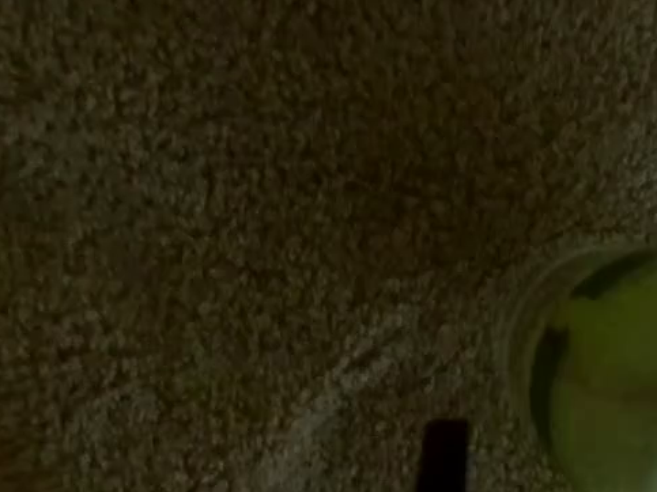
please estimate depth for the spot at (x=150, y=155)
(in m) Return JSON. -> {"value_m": 0.229}
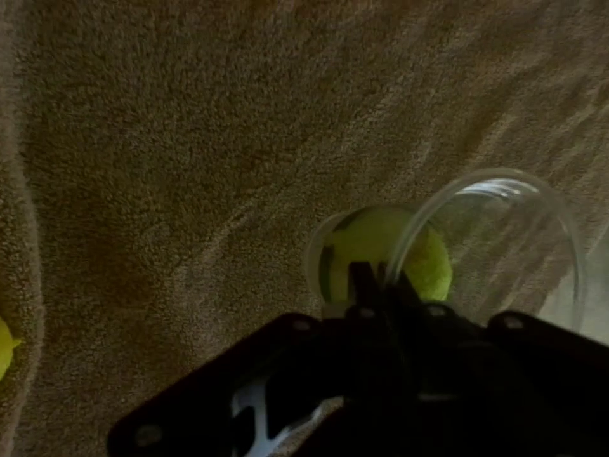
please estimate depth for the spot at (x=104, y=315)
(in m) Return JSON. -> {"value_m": 0.301}
